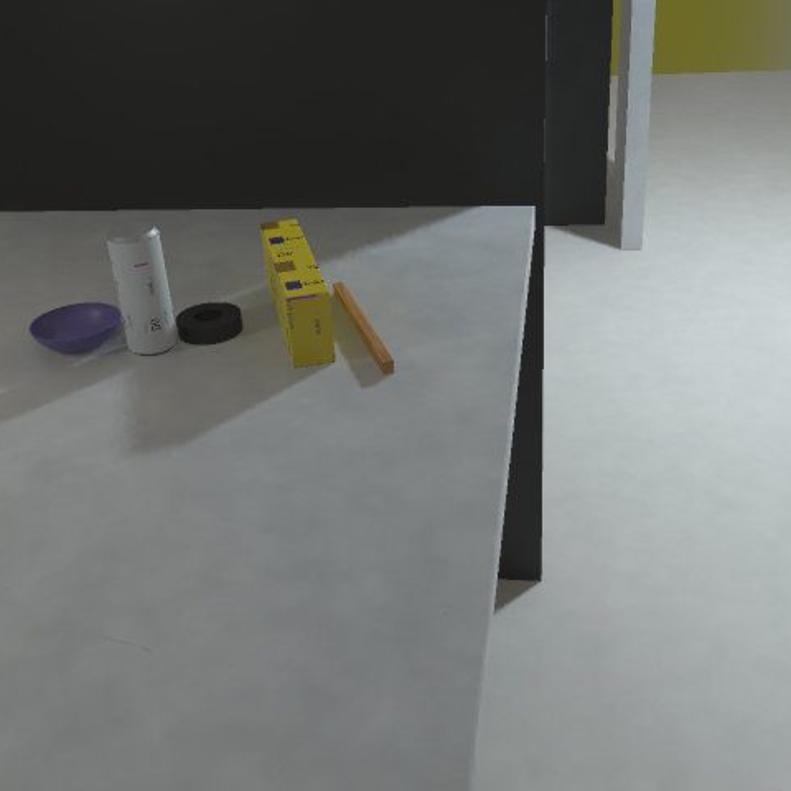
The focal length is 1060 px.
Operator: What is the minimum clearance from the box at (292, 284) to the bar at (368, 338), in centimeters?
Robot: 2.8
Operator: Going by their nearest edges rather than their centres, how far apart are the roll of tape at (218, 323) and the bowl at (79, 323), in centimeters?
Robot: 6.0
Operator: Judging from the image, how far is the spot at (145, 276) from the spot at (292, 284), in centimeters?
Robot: 15.2
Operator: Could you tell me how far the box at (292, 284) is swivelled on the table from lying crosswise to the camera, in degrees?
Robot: 77
